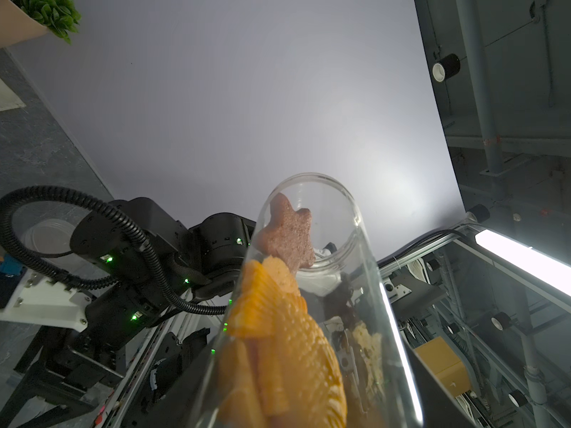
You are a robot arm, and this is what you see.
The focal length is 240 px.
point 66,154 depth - 55.4 centimetres
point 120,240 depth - 19.4 centimetres
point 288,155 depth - 69.8 centimetres
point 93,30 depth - 58.0 centimetres
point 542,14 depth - 164.1 centimetres
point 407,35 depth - 62.5 centimetres
